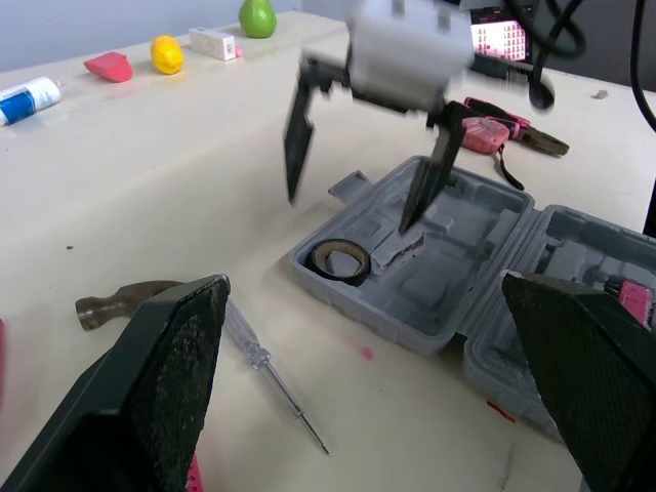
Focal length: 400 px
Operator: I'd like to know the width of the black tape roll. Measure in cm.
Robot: About 4.1 centimetres across.
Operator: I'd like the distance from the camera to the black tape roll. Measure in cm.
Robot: Around 26.6 centimetres.
